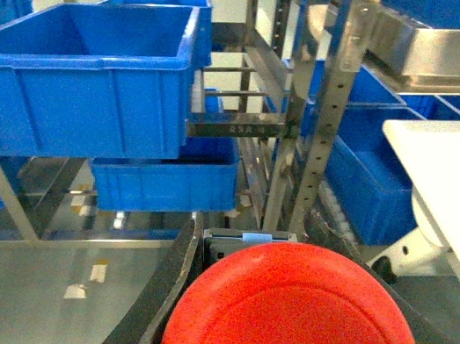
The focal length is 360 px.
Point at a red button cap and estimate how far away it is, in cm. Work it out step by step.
Position in the image: (286, 303)
Opposite edges: (180, 298), (392, 298)
Span in the image = 392 - 180 = 212 px
Physical span: about 3.8 cm
Distance = focal length * physical span / span in the image = 360 * 3.8 / 212 = 6.5 cm
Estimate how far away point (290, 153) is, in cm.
78.8
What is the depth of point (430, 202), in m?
0.504
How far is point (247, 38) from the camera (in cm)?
129.3
